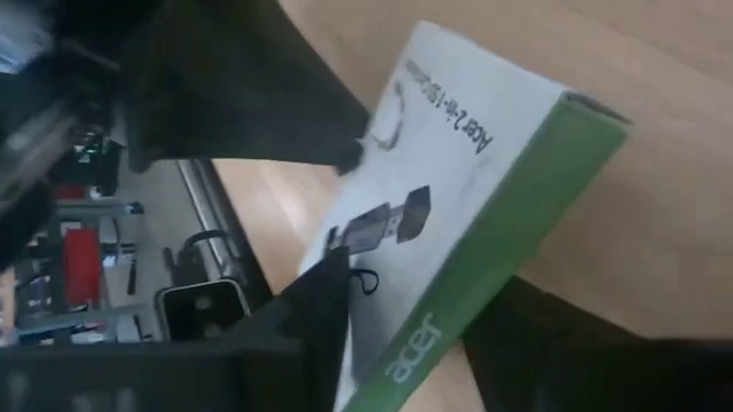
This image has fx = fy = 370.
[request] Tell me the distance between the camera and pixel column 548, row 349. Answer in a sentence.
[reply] That's 6.3 cm.
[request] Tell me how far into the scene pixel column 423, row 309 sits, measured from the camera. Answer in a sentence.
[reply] I'd estimate 7.5 cm.
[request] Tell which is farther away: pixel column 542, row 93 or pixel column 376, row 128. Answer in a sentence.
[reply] Pixel column 376, row 128 is further away.
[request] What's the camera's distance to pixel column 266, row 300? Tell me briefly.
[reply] Close to 21.5 cm.
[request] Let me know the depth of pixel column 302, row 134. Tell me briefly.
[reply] Somewhere near 13.0 cm.
